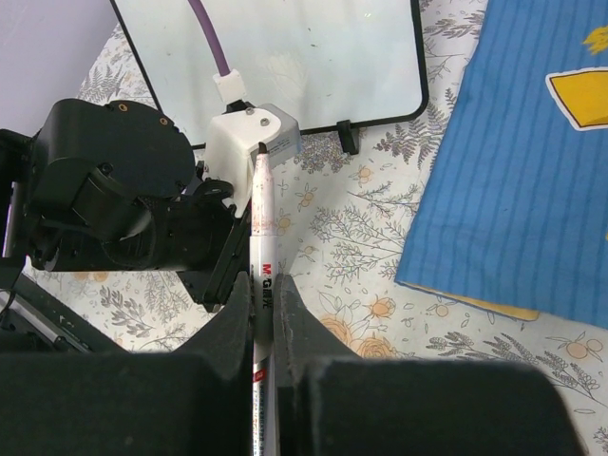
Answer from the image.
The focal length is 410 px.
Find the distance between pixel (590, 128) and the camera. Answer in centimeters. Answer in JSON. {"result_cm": 33.5}
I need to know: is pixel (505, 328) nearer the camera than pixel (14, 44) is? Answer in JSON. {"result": true}
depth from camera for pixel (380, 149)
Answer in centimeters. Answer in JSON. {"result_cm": 41.2}
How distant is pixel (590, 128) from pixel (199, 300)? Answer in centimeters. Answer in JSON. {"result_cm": 33.0}
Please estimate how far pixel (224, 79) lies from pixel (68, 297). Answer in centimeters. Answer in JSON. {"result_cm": 39.8}
